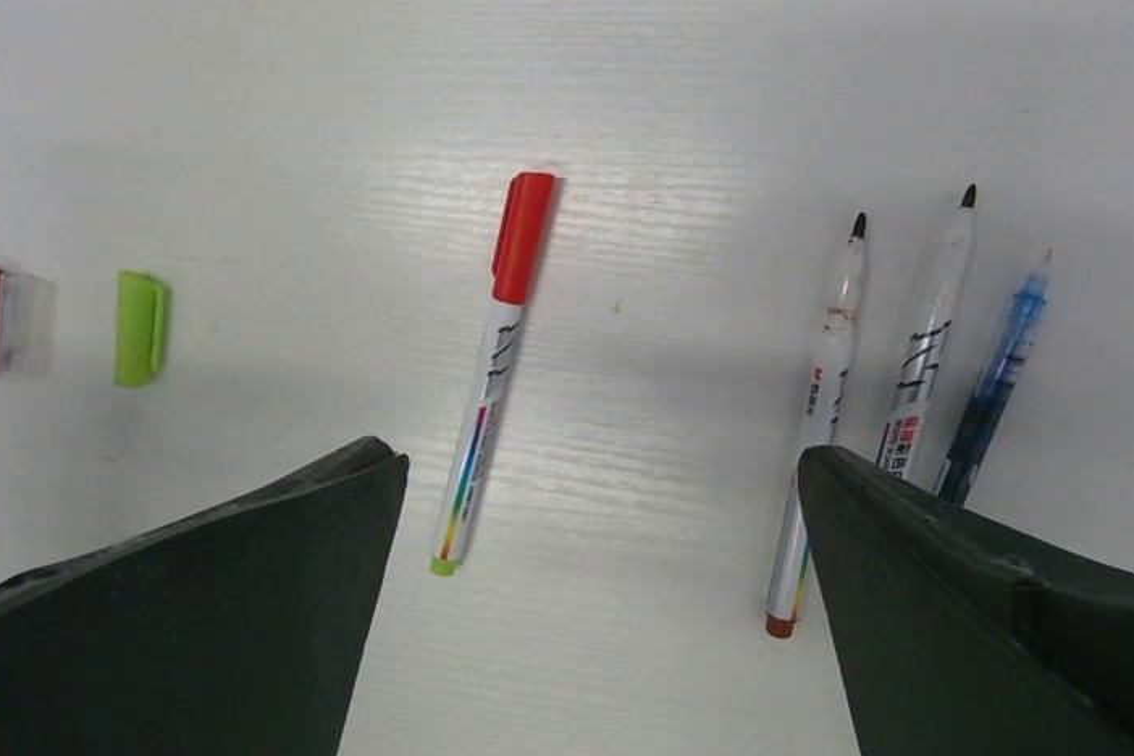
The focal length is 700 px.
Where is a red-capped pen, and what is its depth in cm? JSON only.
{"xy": [532, 184], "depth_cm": 21.3}
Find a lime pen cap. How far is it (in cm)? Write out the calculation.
Location: (142, 294)
Endpoints: (139, 386), (143, 273)
Span in pixels = sqrt((143 - 139)^2 + (386 - 273)^2) = 113 px
True span ≈ 4.1 cm
Depth = focal length * true span / span in pixels = 700 * 4.1 / 113 = 25.4 cm
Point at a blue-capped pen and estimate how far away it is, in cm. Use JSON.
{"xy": [989, 399], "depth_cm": 20.2}
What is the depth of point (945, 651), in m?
0.09
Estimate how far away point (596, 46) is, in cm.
21.1
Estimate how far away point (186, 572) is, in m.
0.08
